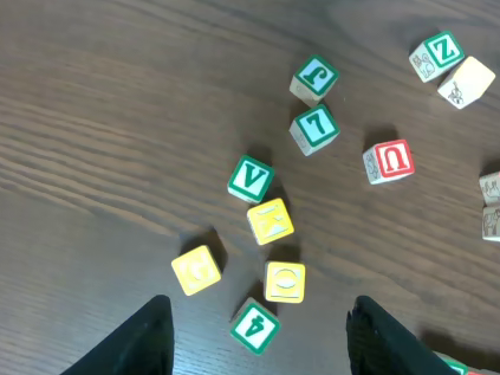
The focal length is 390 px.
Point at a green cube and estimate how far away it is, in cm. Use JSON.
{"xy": [255, 325], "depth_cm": 29.5}
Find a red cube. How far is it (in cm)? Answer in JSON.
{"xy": [391, 161], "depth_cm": 32.5}
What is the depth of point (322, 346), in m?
0.324
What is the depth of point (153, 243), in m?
0.329
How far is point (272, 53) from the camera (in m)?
0.366
